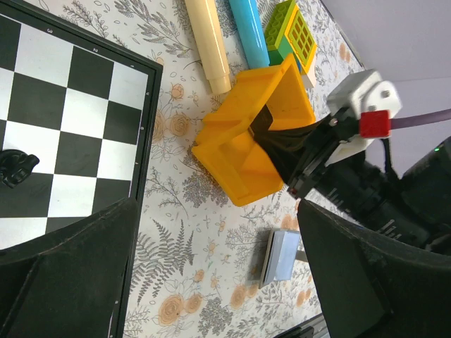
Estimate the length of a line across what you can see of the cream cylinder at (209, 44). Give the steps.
Actual span ≈ 3.1 cm
Opposite edges: (197, 48), (222, 42)
Apparent span = √((222 − 197)² + (48 − 42)²) = 26 px
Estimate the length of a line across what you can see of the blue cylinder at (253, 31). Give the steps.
Actual span ≈ 3.2 cm
Opposite edges: (240, 35), (262, 30)
Apparent span = √((262 − 240)² + (35 − 30)²) = 23 px
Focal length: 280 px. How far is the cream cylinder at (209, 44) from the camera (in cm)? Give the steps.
Depth = focal length × actual span / apparent span = 280 × 3.1 / 26 = 33.4 cm
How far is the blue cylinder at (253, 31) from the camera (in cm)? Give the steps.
Depth = focal length × actual span / apparent span = 280 × 3.2 / 23 = 39.0 cm
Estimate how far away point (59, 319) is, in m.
0.078
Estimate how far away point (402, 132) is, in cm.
83.0
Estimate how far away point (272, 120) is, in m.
0.462
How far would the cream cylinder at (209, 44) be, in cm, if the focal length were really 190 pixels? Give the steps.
Depth = focal length × actual span / apparent span = 190 × 3.1 / 26 = 22.7 cm
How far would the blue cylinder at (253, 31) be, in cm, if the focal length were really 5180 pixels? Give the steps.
Depth = focal length × actual span / apparent span = 5180 × 3.2 / 23 = 720.7 cm
